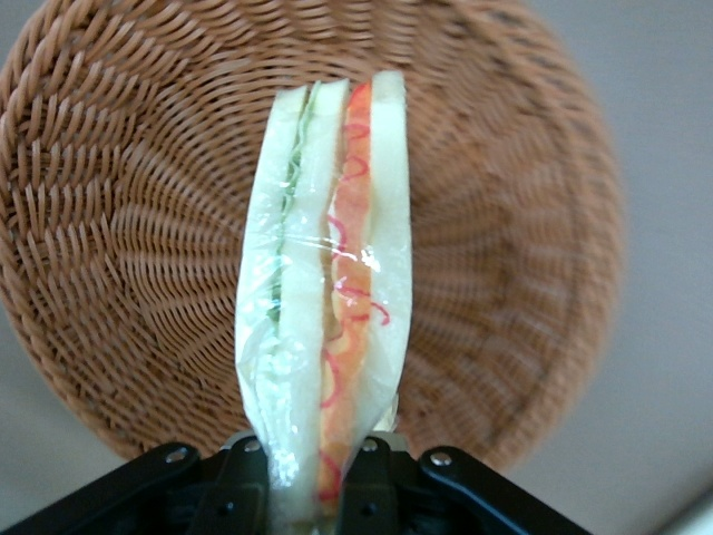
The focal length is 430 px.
In this picture, how far from the camera is the sandwich at (x=329, y=279)? (in millimetres)
approx. 126mm
I want to know how far the spot at pixel (x=314, y=368) is from the camera. (in millimetres)
approx. 117mm
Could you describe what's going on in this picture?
A black gripper at the bottom of the view is at the end of a sandwich in clear plastic wrap. Behind the sandwich is a round brown wicker basket, on a plain grey surface.
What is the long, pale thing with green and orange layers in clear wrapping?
It looks like a sandwich wrapped in clear plastic.
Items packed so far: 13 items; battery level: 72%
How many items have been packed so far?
13 items
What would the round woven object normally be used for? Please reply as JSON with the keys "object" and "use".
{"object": "wicker basket", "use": "holding or carrying items such as food"}
i need the depth for the spot at pixel (x=528, y=513)
(in millimetres)
approx. 91mm
